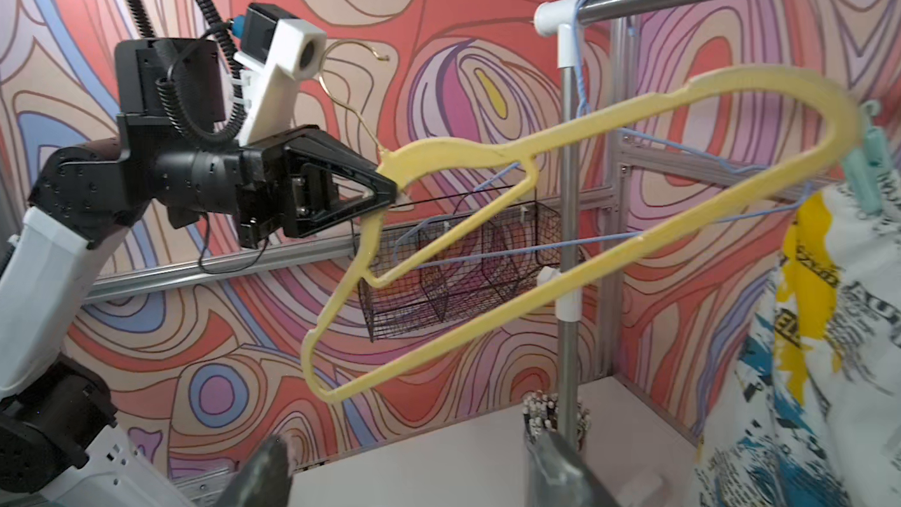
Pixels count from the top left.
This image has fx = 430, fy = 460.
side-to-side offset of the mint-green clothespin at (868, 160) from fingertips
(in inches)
right: 12.5
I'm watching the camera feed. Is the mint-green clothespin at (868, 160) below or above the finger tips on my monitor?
above
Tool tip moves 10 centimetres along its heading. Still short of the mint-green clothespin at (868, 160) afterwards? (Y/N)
Y
